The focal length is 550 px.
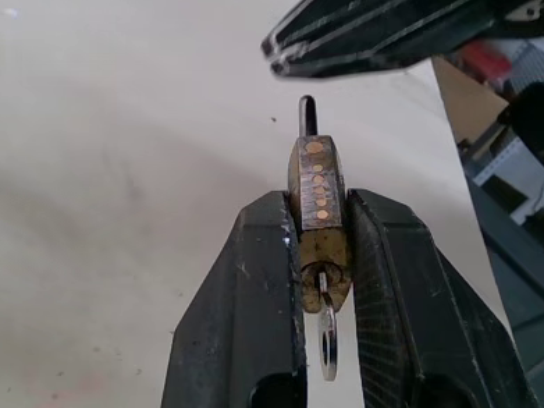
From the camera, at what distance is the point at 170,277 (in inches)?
7.28

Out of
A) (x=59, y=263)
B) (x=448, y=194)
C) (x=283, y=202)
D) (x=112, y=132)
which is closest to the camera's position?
(x=283, y=202)

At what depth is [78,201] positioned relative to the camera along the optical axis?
0.186 metres

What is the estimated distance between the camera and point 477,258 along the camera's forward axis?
0.314m

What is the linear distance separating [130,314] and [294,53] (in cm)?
10.2

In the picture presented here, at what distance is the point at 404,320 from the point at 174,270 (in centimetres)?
13.2

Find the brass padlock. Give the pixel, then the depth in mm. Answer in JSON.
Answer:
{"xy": [316, 210], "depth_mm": 93}

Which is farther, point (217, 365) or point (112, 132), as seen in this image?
point (112, 132)

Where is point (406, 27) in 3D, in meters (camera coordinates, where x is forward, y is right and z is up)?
(0.110, 0.028, 0.036)

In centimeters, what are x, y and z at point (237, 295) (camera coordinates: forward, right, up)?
(6.8, -0.4, -1.1)

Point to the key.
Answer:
(326, 341)

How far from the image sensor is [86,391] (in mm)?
144

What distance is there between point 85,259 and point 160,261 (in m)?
0.026

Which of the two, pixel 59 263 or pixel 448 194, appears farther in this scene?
pixel 448 194

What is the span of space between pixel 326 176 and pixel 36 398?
0.305 feet

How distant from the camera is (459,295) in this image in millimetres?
71

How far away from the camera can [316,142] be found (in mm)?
107

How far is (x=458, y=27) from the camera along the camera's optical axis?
4.90 inches

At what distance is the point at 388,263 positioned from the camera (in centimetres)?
7.4
